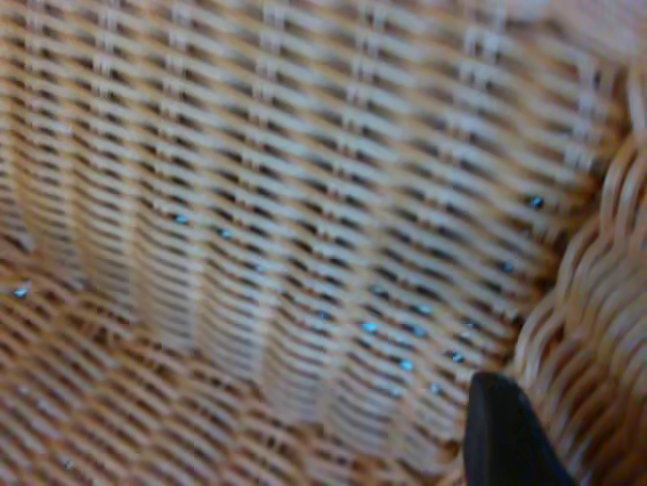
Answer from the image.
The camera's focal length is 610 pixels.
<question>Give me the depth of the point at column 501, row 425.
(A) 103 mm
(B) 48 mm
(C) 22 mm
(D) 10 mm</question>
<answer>(A)</answer>
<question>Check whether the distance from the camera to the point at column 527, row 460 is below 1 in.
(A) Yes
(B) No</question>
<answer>(B)</answer>
